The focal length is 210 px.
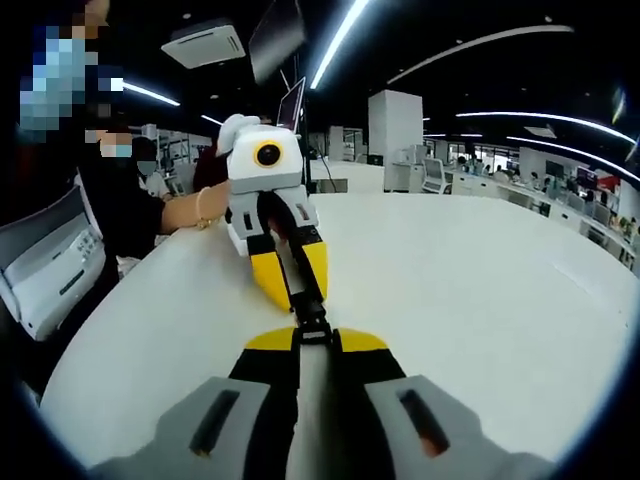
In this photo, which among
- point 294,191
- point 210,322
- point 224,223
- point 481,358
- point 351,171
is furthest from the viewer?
point 351,171

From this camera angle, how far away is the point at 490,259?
0.244 meters

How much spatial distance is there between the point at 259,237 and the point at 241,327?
0.082 metres

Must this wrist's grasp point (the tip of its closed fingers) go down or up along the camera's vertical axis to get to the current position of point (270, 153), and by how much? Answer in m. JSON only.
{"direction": "up", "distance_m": 0.138}

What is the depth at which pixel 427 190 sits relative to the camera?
3.018 m

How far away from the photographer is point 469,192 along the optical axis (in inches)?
90.08

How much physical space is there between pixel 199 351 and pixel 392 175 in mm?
4745

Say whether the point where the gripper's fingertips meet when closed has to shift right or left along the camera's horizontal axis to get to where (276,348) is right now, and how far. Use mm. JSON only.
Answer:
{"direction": "left", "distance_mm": 33}

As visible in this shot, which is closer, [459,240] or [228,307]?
[228,307]

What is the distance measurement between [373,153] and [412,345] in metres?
5.138

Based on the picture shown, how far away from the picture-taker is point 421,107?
3666 millimetres

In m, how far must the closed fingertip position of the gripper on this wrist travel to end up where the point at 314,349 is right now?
0.025

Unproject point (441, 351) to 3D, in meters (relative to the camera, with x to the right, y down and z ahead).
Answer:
(0.097, 0.086, 0.131)

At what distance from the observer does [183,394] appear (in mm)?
91

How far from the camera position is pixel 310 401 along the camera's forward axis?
0.101 meters

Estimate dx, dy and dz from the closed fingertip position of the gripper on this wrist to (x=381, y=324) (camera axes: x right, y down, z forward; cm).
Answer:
(4.2, 1.5, 3.9)

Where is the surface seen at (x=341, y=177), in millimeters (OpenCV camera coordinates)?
(217, -655, 2044)

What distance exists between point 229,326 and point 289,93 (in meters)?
0.988

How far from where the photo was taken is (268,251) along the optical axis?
182 millimetres

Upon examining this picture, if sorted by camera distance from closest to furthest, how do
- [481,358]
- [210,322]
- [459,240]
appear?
[481,358] → [210,322] → [459,240]

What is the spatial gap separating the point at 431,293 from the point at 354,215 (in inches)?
10.17

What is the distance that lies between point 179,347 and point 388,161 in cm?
472.5

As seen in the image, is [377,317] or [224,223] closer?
[377,317]

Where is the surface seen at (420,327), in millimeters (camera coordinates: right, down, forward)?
(87, 73, 158)

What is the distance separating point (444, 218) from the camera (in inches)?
15.97

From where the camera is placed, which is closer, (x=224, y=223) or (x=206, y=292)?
(x=206, y=292)

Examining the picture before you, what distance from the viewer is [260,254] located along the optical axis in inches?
7.08
